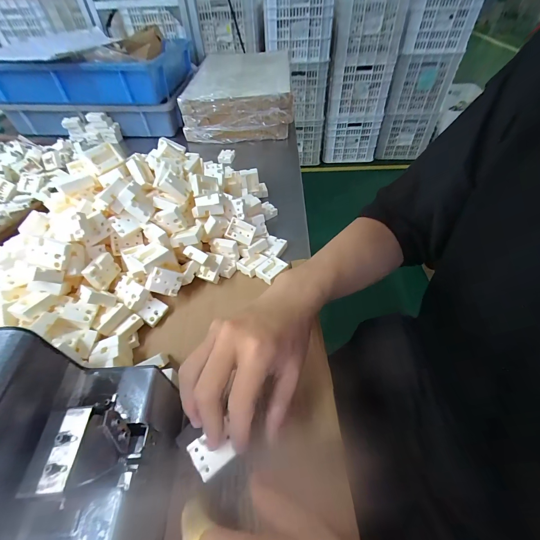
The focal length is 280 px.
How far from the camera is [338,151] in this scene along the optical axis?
6.689 ft

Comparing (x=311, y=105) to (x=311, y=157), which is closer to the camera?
(x=311, y=105)

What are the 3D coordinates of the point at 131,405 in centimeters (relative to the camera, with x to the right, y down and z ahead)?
(-9.8, 9.6, 20.0)

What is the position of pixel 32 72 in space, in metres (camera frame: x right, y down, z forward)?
(-0.482, -0.400, 0.572)

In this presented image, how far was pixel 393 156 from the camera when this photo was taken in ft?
6.738

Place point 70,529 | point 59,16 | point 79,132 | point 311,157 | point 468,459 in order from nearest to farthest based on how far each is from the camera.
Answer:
point 70,529, point 468,459, point 79,132, point 59,16, point 311,157

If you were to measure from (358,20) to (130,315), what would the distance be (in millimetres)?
1737

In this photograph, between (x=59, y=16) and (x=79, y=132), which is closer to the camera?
(x=79, y=132)

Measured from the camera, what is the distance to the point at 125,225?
0.338m

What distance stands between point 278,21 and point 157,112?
3.511ft

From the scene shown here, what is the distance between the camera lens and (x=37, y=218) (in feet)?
1.060

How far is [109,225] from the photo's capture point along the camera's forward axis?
0.335 metres

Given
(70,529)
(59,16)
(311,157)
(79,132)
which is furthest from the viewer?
(311,157)

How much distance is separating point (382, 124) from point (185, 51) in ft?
5.255

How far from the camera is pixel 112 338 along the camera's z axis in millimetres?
289

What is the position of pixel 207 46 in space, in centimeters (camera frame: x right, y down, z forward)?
(-31.9, -114.0, 144.0)

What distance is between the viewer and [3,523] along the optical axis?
14.7 centimetres

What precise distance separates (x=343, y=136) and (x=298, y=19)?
78.9 centimetres

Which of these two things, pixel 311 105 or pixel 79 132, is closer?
pixel 79 132

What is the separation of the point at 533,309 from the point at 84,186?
0.494m

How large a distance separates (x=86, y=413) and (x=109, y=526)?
62 mm

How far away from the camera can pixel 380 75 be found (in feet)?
5.290

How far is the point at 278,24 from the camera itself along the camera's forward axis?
1.321 m
